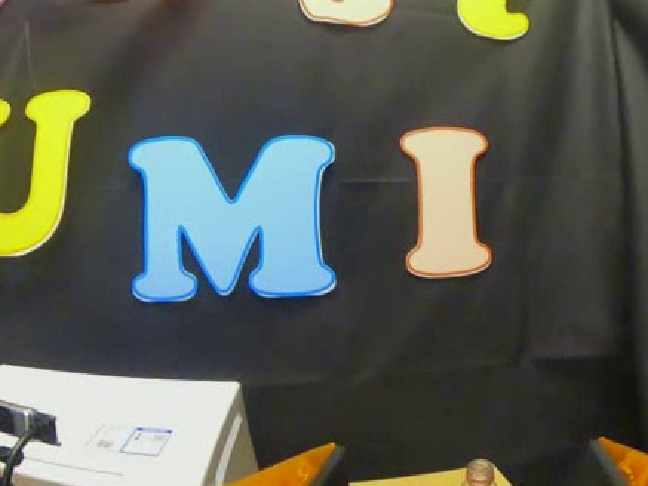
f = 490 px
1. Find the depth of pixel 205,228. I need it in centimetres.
Approx. 75.2 centimetres
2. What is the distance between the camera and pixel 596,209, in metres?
Approx. 0.734 metres
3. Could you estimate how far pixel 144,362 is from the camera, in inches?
Approx. 29.5 inches
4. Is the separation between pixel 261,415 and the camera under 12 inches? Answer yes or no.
No
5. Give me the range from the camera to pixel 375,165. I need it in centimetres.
Approx. 77.4 centimetres
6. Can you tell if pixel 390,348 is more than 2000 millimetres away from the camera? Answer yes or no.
No
